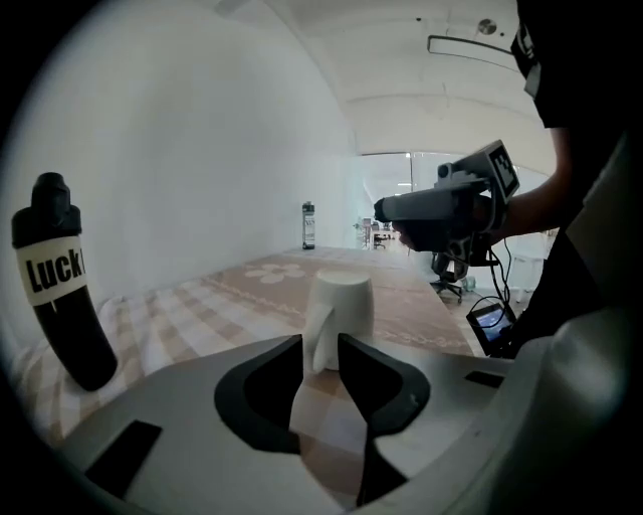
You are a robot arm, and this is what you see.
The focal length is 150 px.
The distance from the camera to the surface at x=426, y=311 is 0.23 meters.
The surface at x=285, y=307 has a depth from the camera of 0.26 meters.
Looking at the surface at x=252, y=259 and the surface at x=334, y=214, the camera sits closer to the surface at x=252, y=259.
